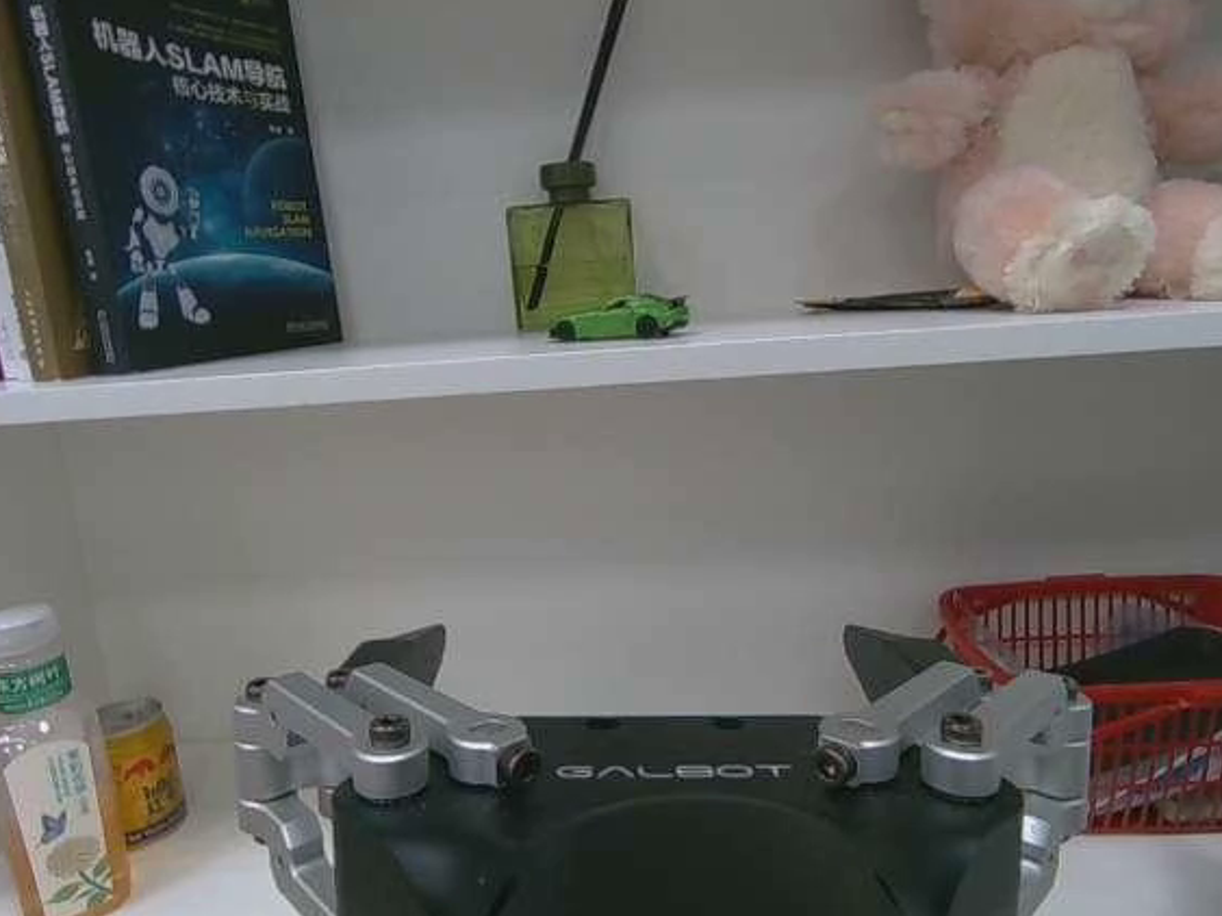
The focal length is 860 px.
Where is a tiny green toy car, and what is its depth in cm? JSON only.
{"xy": [619, 317], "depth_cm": 47.4}
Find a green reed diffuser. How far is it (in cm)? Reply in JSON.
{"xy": [571, 248], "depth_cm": 61.5}
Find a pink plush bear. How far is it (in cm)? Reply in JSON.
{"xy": [1088, 109], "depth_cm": 50.8}
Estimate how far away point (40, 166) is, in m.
0.477
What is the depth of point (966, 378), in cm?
54.3
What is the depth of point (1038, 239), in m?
0.446
